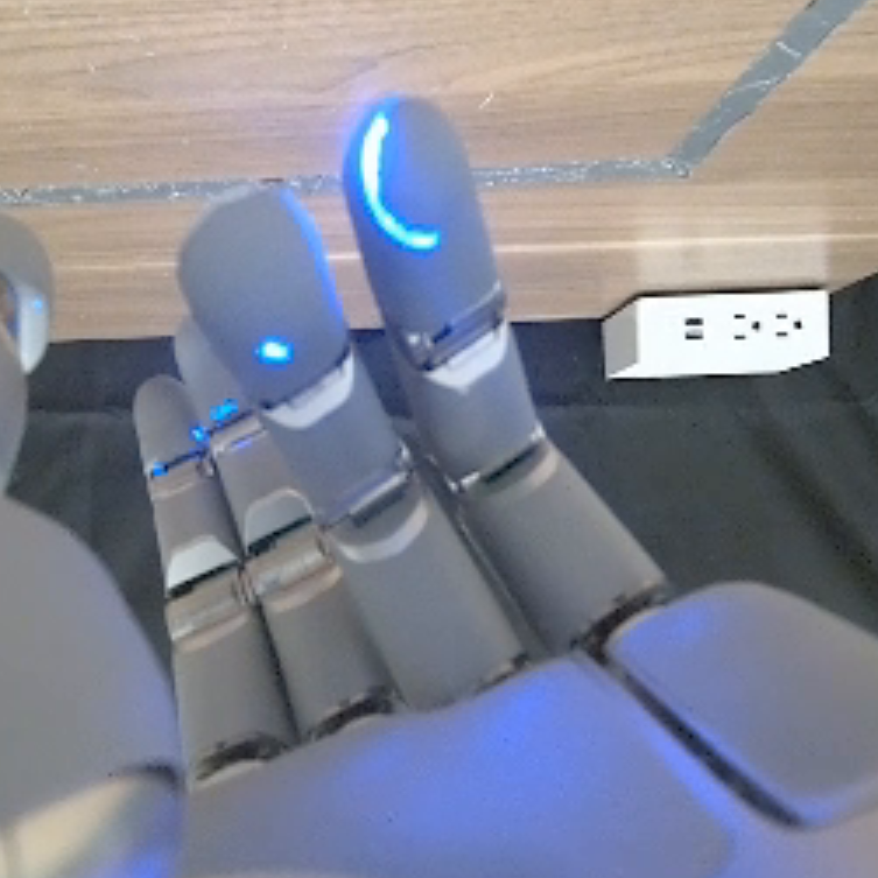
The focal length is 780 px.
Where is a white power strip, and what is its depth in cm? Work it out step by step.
Location: (757, 330)
Edges: (607, 338), (827, 330)
Apparent span = sqrt((827 - 607)^2 + (338 - 330)^2) = 220 px
True span: about 15.2 cm
Depth = focal length * true span / apparent span = 780 * 15.2 / 220 = 53.9 cm
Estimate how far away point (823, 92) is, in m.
0.30
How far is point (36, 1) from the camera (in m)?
0.23
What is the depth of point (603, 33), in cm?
25.5
